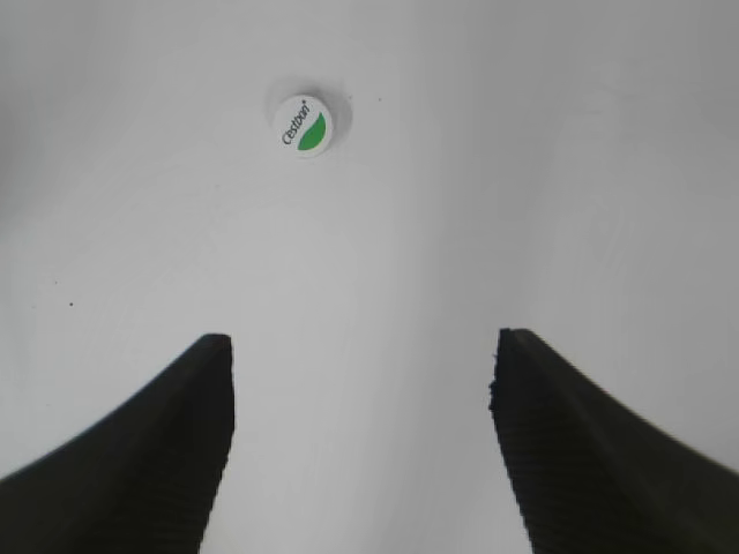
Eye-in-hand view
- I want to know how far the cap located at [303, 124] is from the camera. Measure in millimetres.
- It's about 280 mm away.
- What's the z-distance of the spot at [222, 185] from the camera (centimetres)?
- The spot at [222, 185] sits about 30.0 cm away.
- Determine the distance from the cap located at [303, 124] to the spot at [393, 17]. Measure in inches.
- About 2.7 in apart.
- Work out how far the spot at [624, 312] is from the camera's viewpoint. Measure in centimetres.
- 31.2 cm or so.
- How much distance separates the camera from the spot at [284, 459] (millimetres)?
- Somewhere near 336 mm.
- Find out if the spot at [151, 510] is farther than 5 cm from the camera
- Yes
